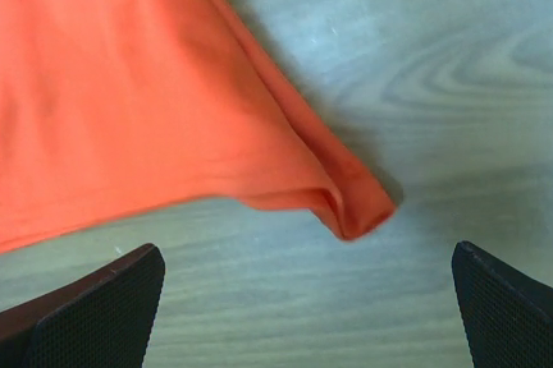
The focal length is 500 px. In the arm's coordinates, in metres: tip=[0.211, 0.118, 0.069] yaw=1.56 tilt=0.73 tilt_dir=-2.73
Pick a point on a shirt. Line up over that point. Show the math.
Shirt: pixel (65, 59)
Where the gripper would land: (348, 217)
Error right in the image ≈ -0.141 m
Error up in the image ≈ 0.061 m
Image right, in the arm's axes = (cos(yaw), sin(yaw)) = (cos(1.56), sin(1.56)) = (0.011, 1.000)
Image up, in the arm's axes = (-sin(yaw), cos(yaw)) = (-1.000, 0.011)
Move = error right · image right + error up · image up = -0.141 · (0.011, 1.000) + 0.061 · (-1.000, 0.011) = (-0.063, -0.140) m
Target = tip + move = (0.211, 0.118) + (-0.063, -0.140) = (0.148, -0.022) m
Distance to move = √((-0.063)² + (-0.140)²) = 0.154 m
Lined up to begin with (within 0.02 m)? 0.154 ≥ 0.02, so no
